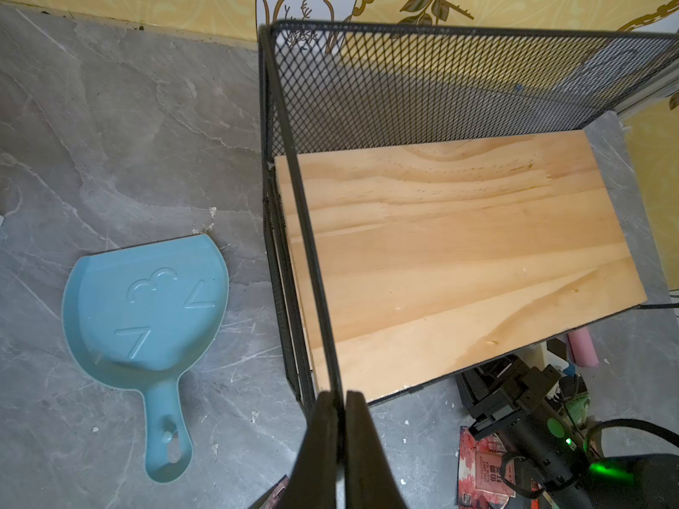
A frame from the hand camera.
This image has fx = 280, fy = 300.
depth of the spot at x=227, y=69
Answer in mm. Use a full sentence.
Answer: Measured from the camera, the spot at x=227, y=69 is 354 millimeters away.
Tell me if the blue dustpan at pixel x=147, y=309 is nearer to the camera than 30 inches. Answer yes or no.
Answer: Yes
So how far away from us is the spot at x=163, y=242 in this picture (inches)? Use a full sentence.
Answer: The distance between the lens and the spot at x=163, y=242 is 11.7 inches.
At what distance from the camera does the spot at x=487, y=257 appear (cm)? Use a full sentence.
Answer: Seen from the camera, the spot at x=487, y=257 lies at a depth of 20.4 centimeters.
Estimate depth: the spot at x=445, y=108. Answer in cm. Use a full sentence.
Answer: The camera is separated from the spot at x=445, y=108 by 19.9 centimeters.
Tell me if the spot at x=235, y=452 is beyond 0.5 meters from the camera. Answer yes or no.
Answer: No
